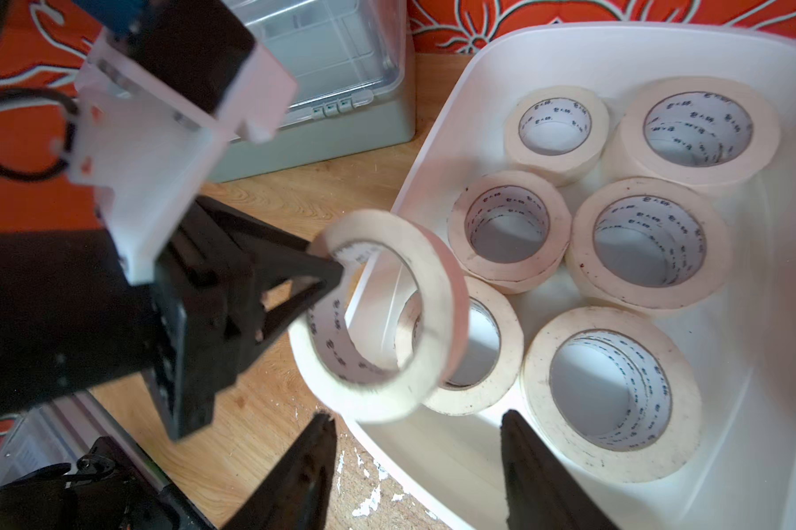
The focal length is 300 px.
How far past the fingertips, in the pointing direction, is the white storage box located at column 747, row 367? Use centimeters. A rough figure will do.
Around 12 cm
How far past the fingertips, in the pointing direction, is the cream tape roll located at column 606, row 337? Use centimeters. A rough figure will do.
Around 14 cm
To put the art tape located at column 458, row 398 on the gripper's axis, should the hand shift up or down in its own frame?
Down
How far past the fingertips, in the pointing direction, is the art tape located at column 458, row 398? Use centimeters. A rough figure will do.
Around 11 cm
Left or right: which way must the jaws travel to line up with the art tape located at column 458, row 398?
Right
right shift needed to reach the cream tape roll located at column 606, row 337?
Yes
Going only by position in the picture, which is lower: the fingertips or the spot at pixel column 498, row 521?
The spot at pixel column 498, row 521
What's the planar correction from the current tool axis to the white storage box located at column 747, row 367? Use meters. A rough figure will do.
0.26 m right, then 0.09 m down
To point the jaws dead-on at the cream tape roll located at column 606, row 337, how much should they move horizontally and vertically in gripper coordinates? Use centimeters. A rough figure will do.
16 cm right, then 8 cm down
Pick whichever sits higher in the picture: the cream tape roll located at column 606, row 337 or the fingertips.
The cream tape roll located at column 606, row 337
